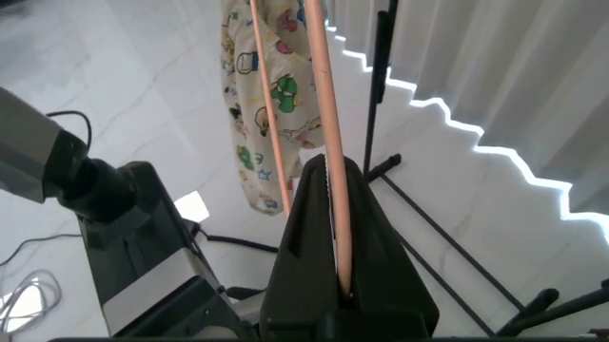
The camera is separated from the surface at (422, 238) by 46.0 inches.
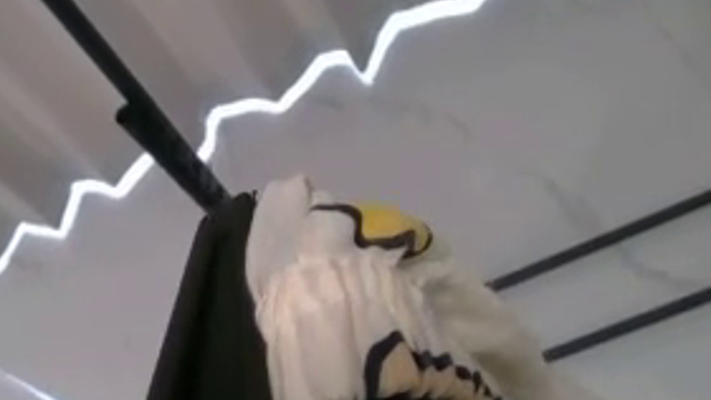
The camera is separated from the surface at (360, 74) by 65.4 inches.
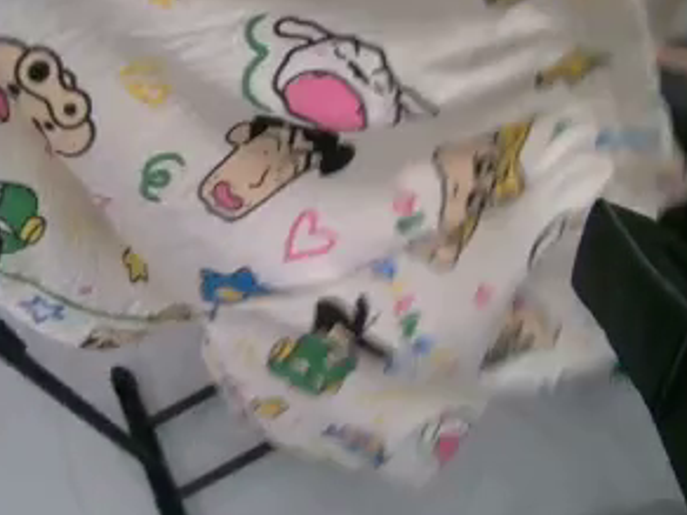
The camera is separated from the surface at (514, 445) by 47.8 inches.
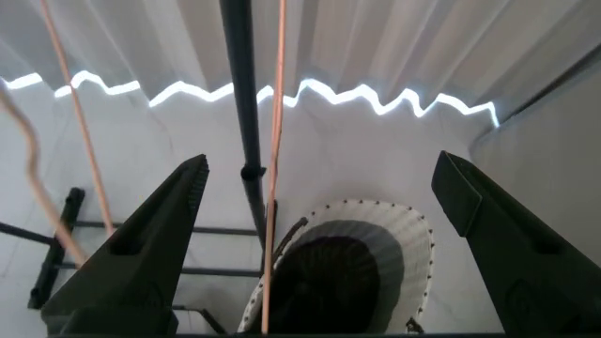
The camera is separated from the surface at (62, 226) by 40.6 inches.
